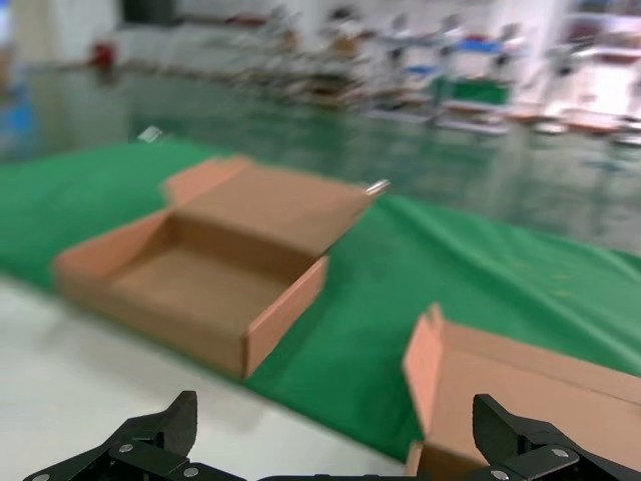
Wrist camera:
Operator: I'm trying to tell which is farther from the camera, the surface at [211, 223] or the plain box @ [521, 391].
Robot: the surface at [211, 223]
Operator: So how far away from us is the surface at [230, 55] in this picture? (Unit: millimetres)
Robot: around 5855 millimetres
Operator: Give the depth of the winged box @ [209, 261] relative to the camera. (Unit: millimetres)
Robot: around 547 millimetres
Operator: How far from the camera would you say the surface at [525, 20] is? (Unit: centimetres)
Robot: around 460.4 centimetres
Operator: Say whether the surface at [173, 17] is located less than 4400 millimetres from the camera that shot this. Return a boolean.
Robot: false
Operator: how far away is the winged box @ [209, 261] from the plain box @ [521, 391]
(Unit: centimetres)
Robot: around 40.9 centimetres
